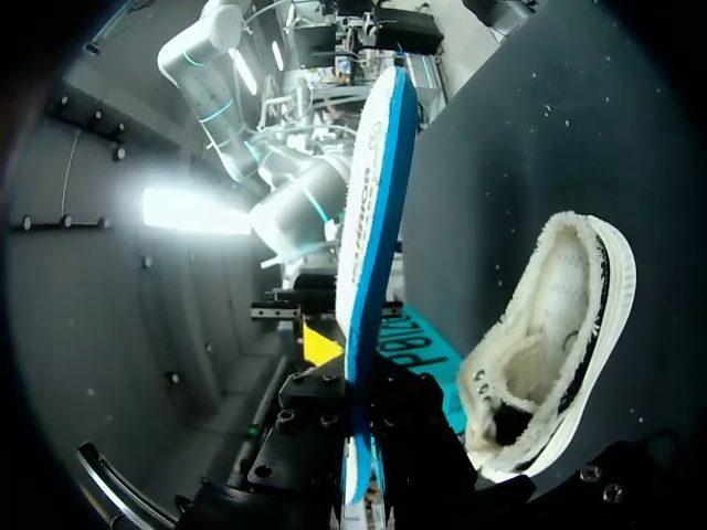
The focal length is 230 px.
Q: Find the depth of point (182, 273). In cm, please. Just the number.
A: 254.1
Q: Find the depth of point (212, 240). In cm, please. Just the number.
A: 334.1
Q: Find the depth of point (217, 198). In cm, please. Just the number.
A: 323.0
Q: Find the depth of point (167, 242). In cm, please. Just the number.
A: 220.0
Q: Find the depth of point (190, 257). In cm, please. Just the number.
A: 272.7
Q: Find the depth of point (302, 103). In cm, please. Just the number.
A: 141.0
